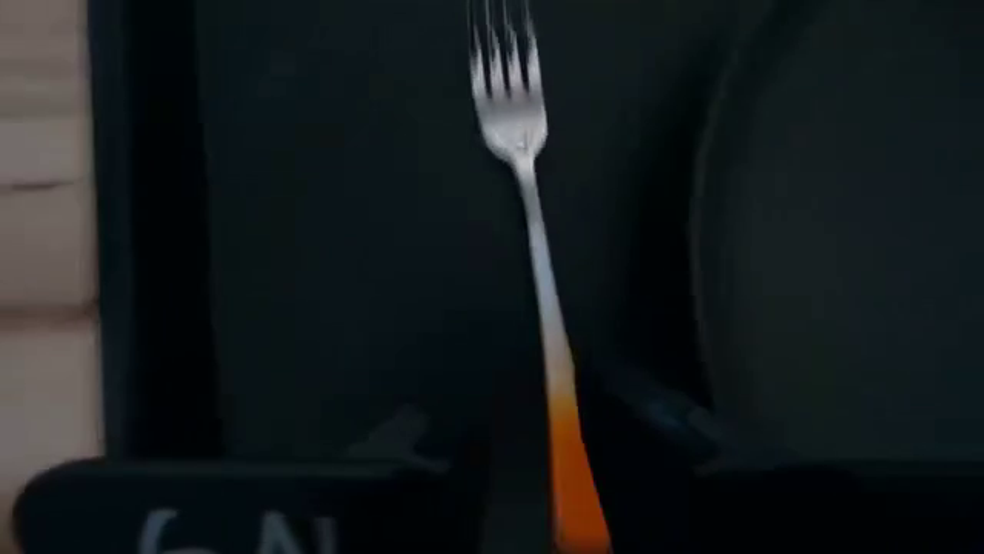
From the hand camera, give the fork at <541, 280>'s vertical offset from the gripper centerline. Measure in centimeters.
Answer: 0.3 cm up.
Find the left/right offset of the fork at <541, 280> relative to the tips of the gripper. Measure in centimeters.
Answer: 0.4 cm right.
